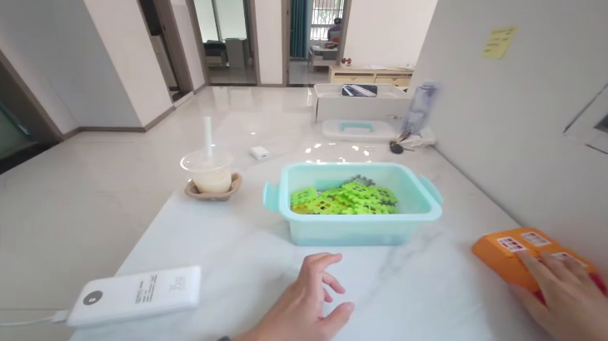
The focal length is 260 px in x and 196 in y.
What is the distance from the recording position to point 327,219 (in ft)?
1.281

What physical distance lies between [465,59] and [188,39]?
3.703 metres

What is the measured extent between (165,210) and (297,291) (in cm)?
35.9

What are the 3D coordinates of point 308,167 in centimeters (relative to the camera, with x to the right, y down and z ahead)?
(0.9, -0.8, 51.5)

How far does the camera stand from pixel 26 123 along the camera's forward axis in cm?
227.9

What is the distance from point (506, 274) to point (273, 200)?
38.0 centimetres

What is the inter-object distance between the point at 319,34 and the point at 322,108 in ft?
23.227

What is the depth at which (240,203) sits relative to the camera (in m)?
0.555

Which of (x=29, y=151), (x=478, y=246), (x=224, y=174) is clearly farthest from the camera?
(x=29, y=151)

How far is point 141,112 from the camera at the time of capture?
2.421 m

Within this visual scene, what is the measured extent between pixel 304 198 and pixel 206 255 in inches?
8.17

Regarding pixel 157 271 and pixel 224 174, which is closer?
pixel 157 271

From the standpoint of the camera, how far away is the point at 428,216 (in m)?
0.390

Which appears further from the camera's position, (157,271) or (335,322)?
(157,271)

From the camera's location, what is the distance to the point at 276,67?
12.584 feet

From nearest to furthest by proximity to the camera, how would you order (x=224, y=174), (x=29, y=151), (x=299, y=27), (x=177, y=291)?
1. (x=177, y=291)
2. (x=224, y=174)
3. (x=29, y=151)
4. (x=299, y=27)

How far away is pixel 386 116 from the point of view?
3.387ft

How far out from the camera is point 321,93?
1.117 metres

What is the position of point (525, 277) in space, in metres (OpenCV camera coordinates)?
(0.313, 0.200, 0.382)

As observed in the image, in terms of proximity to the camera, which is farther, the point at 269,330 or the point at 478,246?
the point at 478,246

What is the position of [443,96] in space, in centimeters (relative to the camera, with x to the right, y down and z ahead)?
(41.3, -29.0, 77.1)

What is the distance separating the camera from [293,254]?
0.436 metres

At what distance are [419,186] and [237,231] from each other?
1.100 ft
